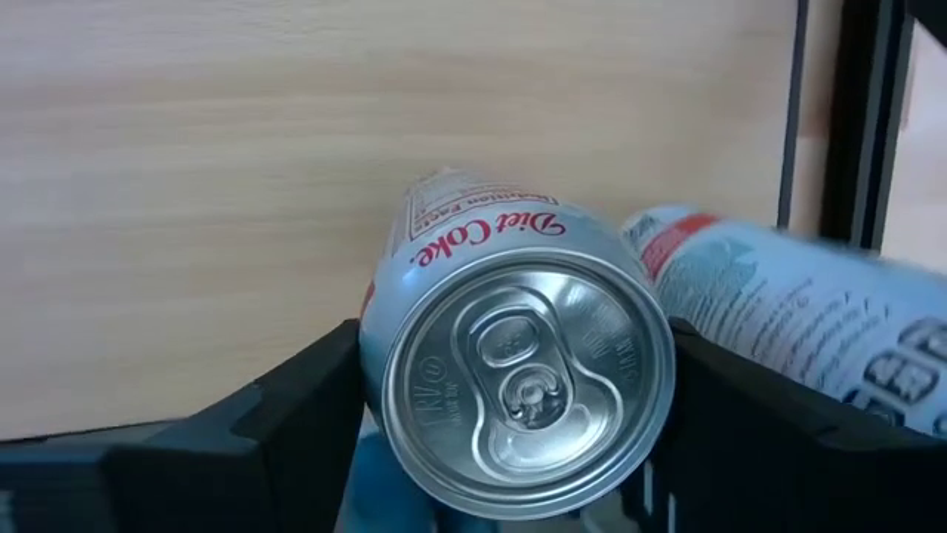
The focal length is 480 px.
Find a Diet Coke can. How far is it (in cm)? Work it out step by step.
Pixel: (511, 372)
Endpoints: (362, 306), (668, 408)
Apparent size = √((668 - 362)² + (408 - 306)²) = 323 px
Physical size ≈ 5.9 cm
Depth = focal length × physical size / apparent size = 480 × 5.9 / 323 = 8.8 cm
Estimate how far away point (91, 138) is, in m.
0.176
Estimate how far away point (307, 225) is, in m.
0.193
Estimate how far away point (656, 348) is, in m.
0.084
